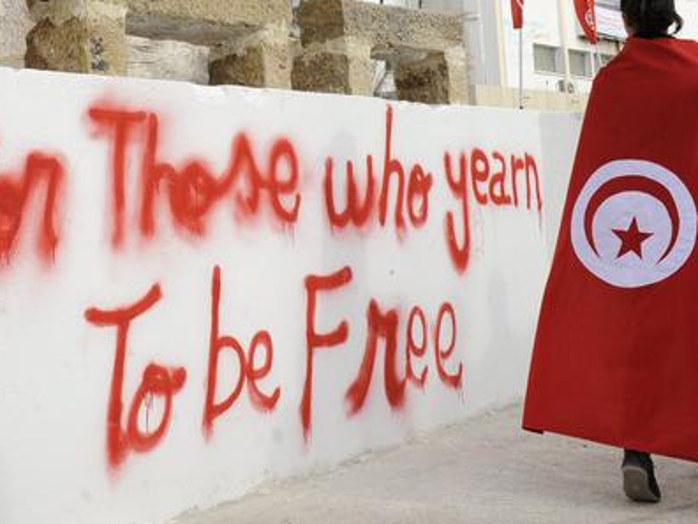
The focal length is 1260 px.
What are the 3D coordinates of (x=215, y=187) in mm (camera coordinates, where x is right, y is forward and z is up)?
(-424, 4011, 236)

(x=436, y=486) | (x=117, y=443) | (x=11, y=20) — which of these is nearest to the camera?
(x=117, y=443)

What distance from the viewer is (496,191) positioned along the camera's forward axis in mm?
5938

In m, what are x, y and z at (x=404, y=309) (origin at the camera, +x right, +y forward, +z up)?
(0.22, 5.07, -0.19)

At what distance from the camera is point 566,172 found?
22.1ft

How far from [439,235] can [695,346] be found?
1.65 m

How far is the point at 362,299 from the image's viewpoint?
4785 mm

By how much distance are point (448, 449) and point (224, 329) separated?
1298 mm

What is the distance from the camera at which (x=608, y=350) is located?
13.2 ft

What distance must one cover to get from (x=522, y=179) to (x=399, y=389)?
1645 mm

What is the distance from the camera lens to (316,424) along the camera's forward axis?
14.8 ft

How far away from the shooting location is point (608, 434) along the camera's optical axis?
3977 mm

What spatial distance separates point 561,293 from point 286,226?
966 mm

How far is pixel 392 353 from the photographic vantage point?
16.3ft

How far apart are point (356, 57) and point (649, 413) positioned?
7.42 ft

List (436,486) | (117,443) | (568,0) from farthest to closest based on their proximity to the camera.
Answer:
(568,0)
(436,486)
(117,443)

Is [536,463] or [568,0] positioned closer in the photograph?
[536,463]

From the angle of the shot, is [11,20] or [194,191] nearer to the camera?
[194,191]

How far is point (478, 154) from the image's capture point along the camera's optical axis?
18.9 feet

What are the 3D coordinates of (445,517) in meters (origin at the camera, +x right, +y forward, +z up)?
(0.29, 3.81, -0.77)

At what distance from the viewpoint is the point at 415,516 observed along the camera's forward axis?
12.6 feet

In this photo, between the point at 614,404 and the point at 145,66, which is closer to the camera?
the point at 614,404

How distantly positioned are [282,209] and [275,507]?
102cm
